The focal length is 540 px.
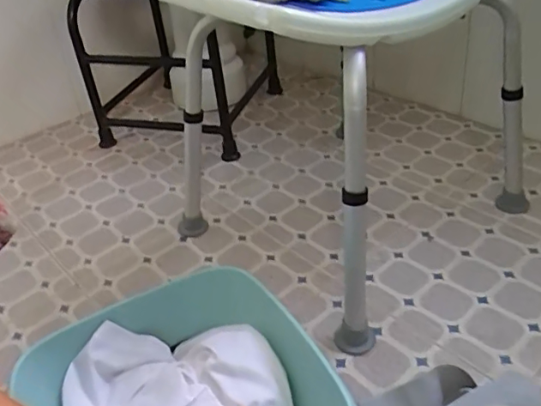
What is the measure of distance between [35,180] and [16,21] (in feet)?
1.595

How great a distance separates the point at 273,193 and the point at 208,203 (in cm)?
13.7

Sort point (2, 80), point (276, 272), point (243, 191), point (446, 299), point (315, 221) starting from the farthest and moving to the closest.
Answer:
point (2, 80), point (243, 191), point (315, 221), point (276, 272), point (446, 299)

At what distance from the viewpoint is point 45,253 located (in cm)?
99.5

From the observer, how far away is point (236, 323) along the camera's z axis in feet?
2.305

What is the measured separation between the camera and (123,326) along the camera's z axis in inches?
28.13

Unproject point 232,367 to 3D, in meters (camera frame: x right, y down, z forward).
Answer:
(-0.045, 0.193, 0.646)

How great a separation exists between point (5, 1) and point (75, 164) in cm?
50.9

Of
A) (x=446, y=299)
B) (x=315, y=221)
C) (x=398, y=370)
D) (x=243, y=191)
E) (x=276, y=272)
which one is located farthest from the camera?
(x=243, y=191)

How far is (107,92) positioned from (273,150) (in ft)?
1.318

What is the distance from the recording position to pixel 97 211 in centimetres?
110.9

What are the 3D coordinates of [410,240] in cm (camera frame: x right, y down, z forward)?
(24.1, 6.5, 93.7)

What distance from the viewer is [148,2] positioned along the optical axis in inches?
61.87

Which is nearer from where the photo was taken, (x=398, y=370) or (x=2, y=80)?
(x=398, y=370)

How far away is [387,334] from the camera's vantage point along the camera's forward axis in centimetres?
77.2

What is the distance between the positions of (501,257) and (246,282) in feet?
1.435

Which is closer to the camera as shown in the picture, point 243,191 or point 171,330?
point 171,330

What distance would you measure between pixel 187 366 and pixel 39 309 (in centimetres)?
34.3

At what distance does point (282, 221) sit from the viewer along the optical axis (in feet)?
3.308

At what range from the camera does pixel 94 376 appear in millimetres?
671

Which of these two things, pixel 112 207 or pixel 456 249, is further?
pixel 112 207

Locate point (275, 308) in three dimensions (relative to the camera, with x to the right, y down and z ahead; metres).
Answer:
(0.006, 0.130, 0.672)

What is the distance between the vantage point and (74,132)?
4.674ft
